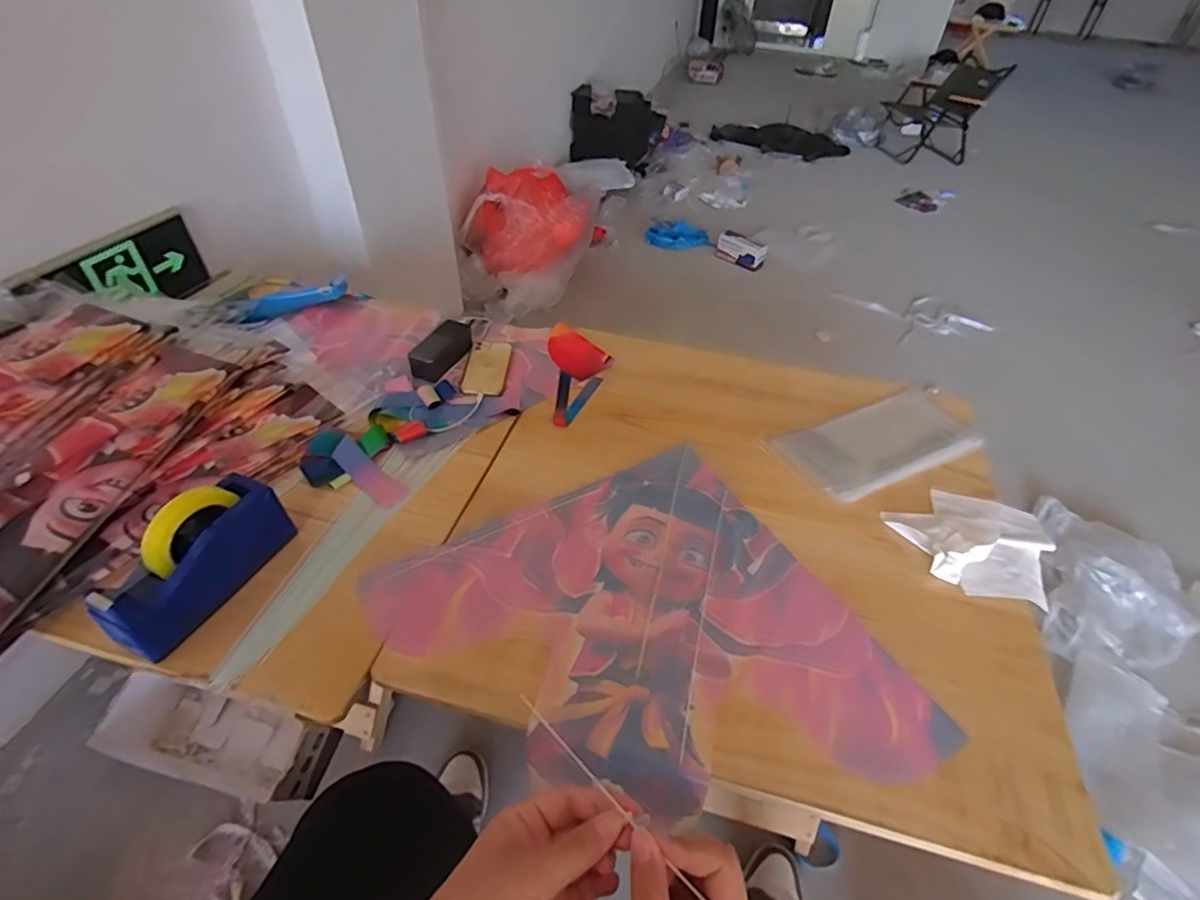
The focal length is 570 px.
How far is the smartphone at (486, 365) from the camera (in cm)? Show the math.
Opposite edges: (492, 341), (480, 396)
Real size across the view ≈ 10.5 cm
Size in pixels = √((492 − 480)² + (396 − 341)²) = 56 px
Distance from the camera = focal length × real size / size in pixels = 570 × 10.5 / 56 = 106.9 cm
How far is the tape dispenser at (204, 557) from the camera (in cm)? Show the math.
Opposite edges: (110, 640), (271, 488)
Real size across the view ≈ 26.1 cm
Size in pixels = √((271 − 110)² + (640 − 488)²) = 221 px
Distance from the camera = focal length × real size / size in pixels = 570 × 26.1 / 221 = 67.3 cm
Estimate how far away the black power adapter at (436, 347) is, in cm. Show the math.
Opposite edges: (412, 377), (470, 323)
Real size across the view ≈ 14.9 cm
Size in pixels = √((470 − 412)² + (377 − 323)²) = 79 px
Distance from the camera = focal length × real size / size in pixels = 570 × 14.9 / 79 = 107.5 cm
